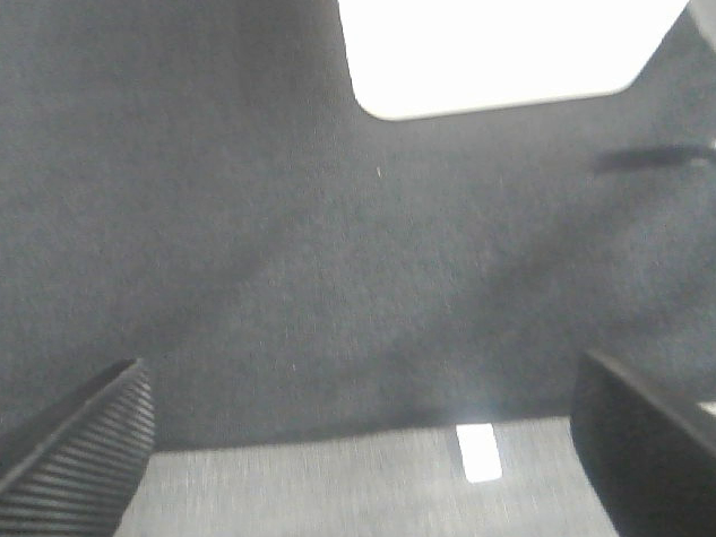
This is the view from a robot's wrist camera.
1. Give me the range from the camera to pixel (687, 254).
Pixel (687, 254) sits about 30.9 cm away.
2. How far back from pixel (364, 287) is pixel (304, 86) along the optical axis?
Around 5.4 cm, I think.
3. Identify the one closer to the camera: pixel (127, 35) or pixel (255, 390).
Pixel (255, 390) is the nearer one.
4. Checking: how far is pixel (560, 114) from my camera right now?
Approximately 34.6 cm.
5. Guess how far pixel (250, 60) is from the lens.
36.7 cm.
